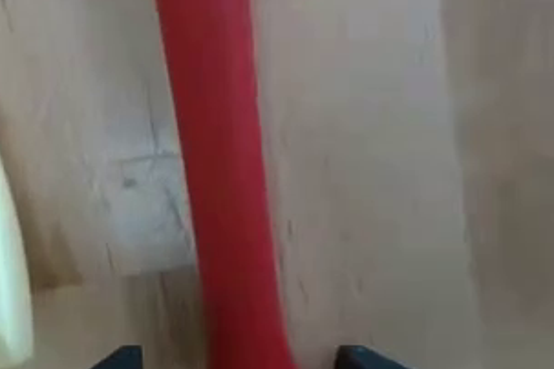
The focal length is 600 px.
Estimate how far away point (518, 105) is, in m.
0.081
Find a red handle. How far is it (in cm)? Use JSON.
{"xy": [249, 300], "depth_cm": 8.9}
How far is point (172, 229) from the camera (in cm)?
9.1
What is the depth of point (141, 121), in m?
0.088
